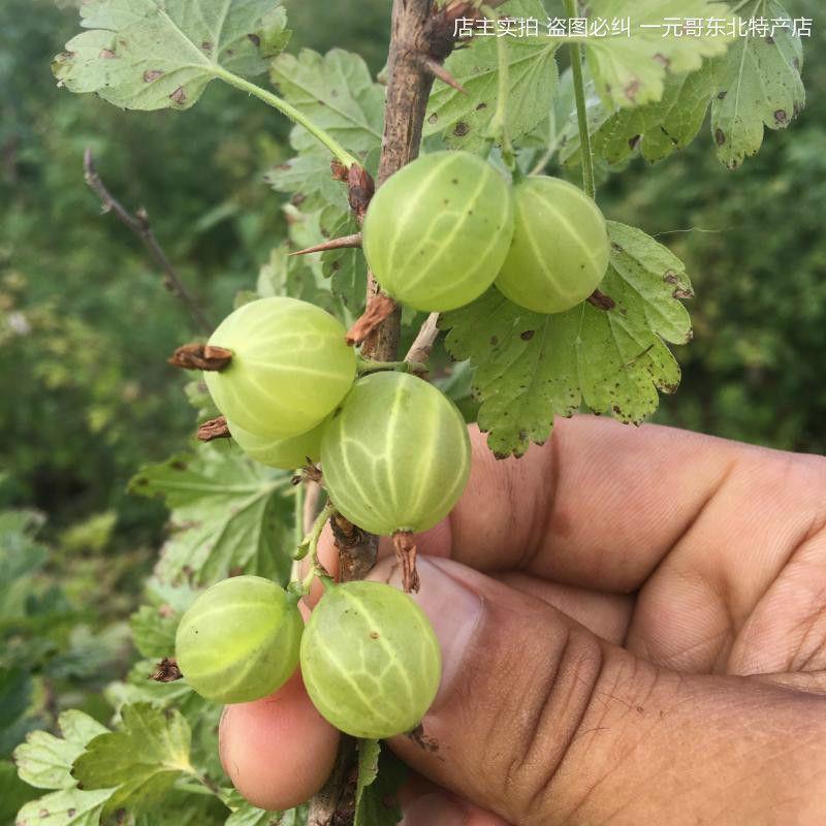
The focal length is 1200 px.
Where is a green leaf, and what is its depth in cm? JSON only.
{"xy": [577, 348], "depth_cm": 16.4}
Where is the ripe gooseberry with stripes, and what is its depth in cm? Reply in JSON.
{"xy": [395, 455], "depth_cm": 13.4}
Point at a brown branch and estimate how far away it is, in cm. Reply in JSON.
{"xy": [146, 237], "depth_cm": 21.5}
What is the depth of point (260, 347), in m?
0.13
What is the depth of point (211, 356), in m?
0.13
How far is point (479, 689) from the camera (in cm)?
16.9
